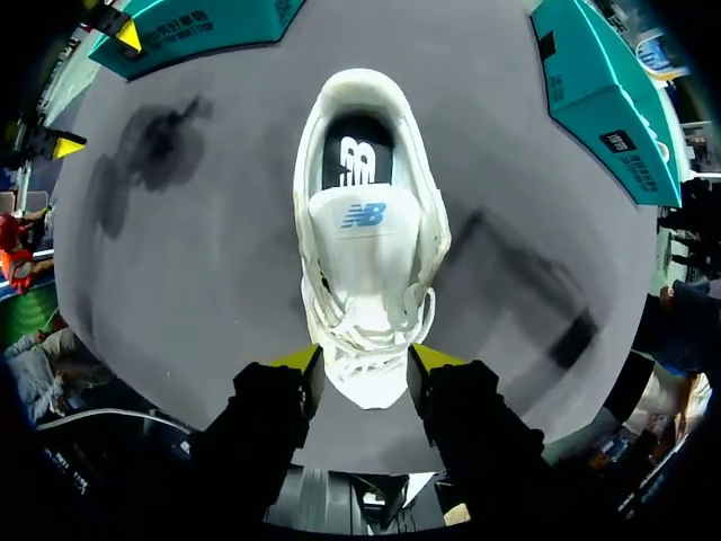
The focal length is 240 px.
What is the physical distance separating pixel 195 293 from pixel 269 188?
0.156m

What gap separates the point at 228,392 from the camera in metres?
0.253

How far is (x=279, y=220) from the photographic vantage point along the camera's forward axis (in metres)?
0.227

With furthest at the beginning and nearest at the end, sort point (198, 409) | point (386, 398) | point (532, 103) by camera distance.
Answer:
point (198, 409) > point (532, 103) > point (386, 398)

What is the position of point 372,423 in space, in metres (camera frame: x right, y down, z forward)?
(0.009, 0.219, 0.266)

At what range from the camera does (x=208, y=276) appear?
0.231 meters

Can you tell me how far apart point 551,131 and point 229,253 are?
447 mm

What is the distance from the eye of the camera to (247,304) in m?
0.237

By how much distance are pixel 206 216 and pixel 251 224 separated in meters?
0.061

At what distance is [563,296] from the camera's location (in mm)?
258

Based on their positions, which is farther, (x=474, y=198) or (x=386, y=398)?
(x=474, y=198)

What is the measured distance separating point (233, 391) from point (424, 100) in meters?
0.432

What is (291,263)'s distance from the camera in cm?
23.3

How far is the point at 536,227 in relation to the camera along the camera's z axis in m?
0.242

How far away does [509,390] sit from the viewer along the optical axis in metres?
0.273

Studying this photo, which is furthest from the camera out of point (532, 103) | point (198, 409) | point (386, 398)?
point (198, 409)

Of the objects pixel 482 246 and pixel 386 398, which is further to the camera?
pixel 482 246

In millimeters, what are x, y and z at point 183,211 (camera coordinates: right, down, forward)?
(-217, -57, 219)

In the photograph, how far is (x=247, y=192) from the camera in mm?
222

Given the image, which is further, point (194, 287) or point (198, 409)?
point (198, 409)

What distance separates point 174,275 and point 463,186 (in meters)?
0.358

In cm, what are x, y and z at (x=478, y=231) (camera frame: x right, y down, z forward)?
(12.2, -3.0, 23.9)

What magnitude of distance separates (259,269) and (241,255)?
0.026 m
